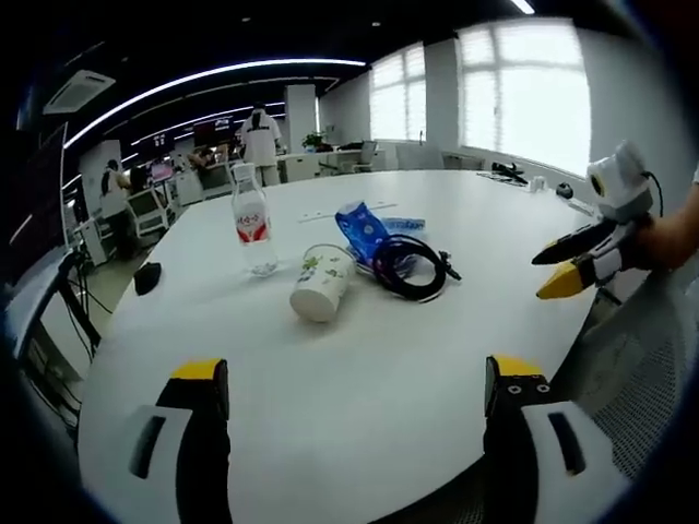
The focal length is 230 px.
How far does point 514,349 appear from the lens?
20.3 cm

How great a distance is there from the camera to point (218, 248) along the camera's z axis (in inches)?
17.84

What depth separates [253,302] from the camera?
29.6 cm

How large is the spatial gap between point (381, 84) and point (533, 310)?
4895mm

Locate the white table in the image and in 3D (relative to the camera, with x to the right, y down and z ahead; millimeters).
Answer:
(328, 382), at (-27, 115, 194)

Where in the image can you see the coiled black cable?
(413, 268)

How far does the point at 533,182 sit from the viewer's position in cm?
110.6

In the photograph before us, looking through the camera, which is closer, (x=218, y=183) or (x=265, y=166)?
(x=218, y=183)

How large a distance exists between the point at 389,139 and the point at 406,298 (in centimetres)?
441.4

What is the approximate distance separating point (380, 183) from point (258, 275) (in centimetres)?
72.7

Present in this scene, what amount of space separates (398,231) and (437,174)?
941mm

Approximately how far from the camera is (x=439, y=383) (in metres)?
0.185

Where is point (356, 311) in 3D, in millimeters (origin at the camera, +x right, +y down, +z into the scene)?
(0, 64, 281)

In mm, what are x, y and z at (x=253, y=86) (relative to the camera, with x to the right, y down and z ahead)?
(-2500, -4214, 4014)

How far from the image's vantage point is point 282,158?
2831mm

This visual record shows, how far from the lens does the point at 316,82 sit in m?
4.737

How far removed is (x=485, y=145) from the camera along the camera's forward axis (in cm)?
222.2

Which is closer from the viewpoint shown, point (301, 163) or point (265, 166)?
point (265, 166)

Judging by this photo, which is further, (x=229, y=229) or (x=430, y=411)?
(x=229, y=229)
